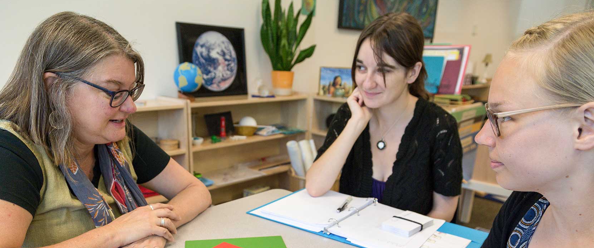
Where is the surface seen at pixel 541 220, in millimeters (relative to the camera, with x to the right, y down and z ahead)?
(586, 231, 941)

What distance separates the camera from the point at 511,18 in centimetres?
389

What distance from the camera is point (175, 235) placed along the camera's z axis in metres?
1.16

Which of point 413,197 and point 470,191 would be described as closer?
point 413,197

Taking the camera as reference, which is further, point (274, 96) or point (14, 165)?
point (274, 96)

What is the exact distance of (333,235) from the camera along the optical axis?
45.1 inches

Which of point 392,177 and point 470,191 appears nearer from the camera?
point 392,177

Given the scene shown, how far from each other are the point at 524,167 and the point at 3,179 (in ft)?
3.76

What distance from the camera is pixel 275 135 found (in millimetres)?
3030

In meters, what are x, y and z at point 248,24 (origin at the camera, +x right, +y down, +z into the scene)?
(-0.38, -0.78, 3.06)

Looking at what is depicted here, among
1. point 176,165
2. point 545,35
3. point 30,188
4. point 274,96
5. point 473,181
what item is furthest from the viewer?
point 274,96

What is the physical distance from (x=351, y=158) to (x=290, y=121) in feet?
5.48

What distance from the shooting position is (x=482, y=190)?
2.49 metres

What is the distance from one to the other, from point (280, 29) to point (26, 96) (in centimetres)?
215

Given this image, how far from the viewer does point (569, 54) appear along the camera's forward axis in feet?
2.42

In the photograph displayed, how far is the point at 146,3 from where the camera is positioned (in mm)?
2462

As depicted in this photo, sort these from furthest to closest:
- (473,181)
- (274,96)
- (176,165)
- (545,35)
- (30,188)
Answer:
(274,96) → (473,181) → (176,165) → (30,188) → (545,35)

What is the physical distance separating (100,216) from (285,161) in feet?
7.23

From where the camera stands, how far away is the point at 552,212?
91 centimetres

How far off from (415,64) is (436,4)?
366 cm

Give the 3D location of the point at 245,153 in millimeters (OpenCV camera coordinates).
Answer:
(-435, 243, 3256)

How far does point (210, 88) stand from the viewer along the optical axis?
2764 millimetres

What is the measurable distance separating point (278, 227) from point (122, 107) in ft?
1.94
